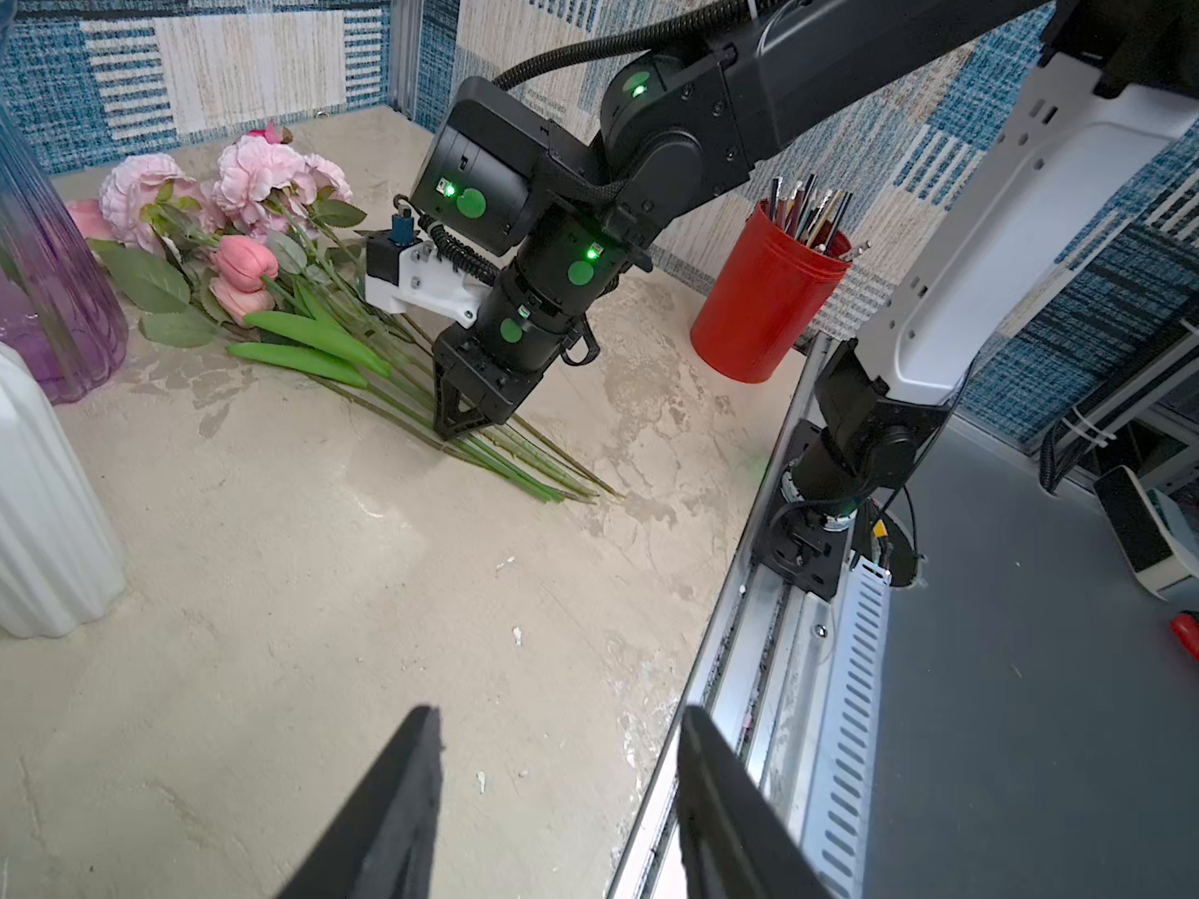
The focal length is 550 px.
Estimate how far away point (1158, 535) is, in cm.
57.3
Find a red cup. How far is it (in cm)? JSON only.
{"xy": [777, 282], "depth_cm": 54.1}
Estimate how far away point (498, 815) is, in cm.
29.2
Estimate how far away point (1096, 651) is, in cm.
49.1
